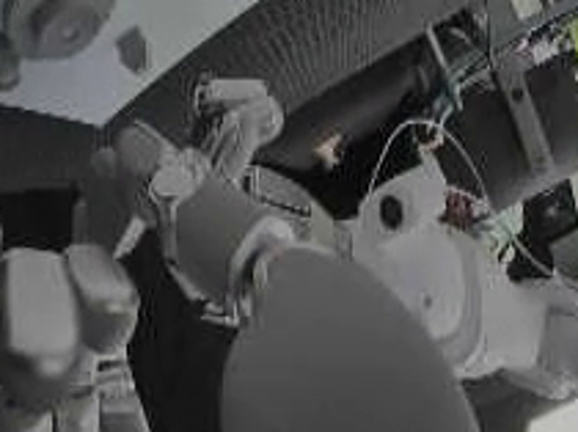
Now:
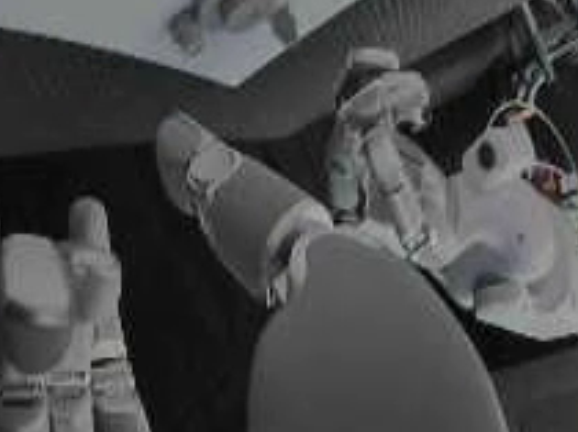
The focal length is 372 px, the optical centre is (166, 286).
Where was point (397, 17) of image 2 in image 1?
[286, 46]
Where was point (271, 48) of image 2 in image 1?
[123, 80]
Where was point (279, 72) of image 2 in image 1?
[152, 110]
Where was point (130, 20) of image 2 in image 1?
out of view
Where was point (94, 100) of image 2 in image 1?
out of view
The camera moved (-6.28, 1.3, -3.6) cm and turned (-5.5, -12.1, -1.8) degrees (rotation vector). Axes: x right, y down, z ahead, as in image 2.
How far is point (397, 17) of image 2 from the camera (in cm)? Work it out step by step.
Same point in image 1: (286, 46)
Lens distortion: too large to triangulate
Depth: about 35.4 cm
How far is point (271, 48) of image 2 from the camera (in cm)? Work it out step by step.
Same point in image 1: (123, 80)
Lens distortion: too large to triangulate
Depth: about 32.0 cm
